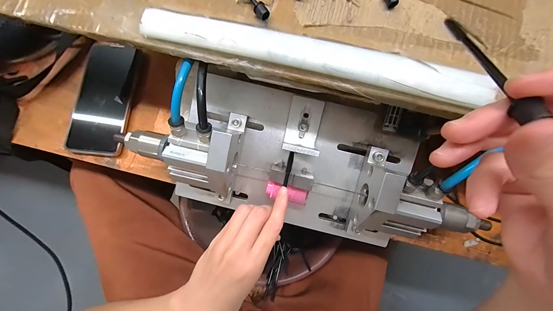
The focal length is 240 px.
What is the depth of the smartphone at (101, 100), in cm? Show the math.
Edge pixels: (114, 46), (91, 154)
Actual size across the view ~ 15.9 cm
Apparent size = sqrt((114 - 91)**2 + (154 - 46)**2) = 110 px
Depth = focal length * actual size / apparent size = 240 * 15.9 / 110 = 34.7 cm
